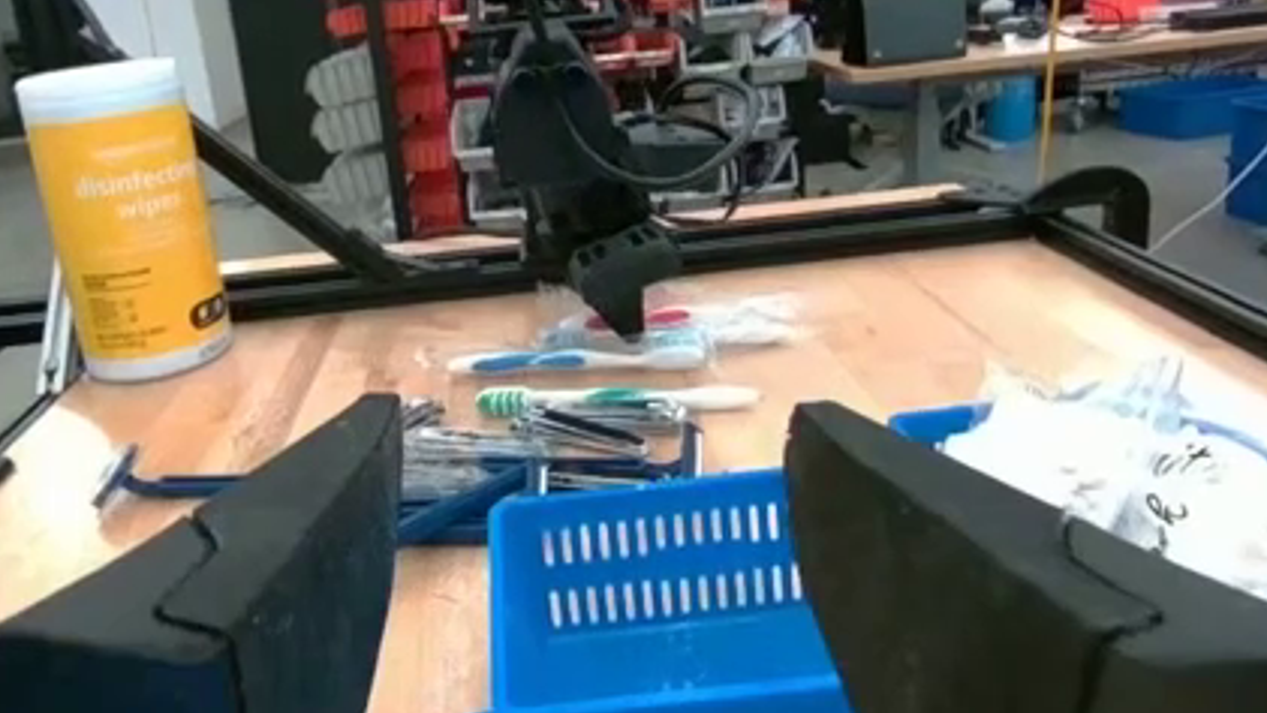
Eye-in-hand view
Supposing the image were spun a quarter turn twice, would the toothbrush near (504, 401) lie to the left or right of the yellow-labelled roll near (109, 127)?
left
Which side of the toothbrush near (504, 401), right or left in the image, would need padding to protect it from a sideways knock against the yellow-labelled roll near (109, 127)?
left
